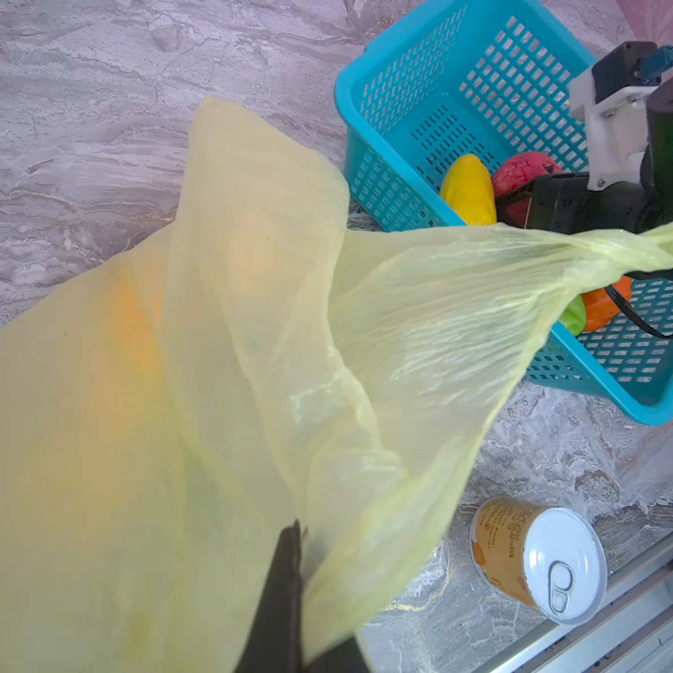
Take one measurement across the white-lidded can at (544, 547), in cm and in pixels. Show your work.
Real size: about 7.6 cm
Edges: (516, 599), (566, 508)
Apparent size = sqrt((566 - 516)^2 + (599 - 508)^2) = 104 px
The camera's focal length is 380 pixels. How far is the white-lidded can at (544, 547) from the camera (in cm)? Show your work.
Depth = focal length * real size / apparent size = 380 * 7.6 / 104 = 27.8 cm
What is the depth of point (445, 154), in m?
0.433
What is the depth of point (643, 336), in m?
0.344
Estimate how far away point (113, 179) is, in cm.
33.8
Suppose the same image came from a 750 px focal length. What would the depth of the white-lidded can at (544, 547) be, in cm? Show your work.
Depth = focal length * real size / apparent size = 750 * 7.6 / 104 = 54.8 cm
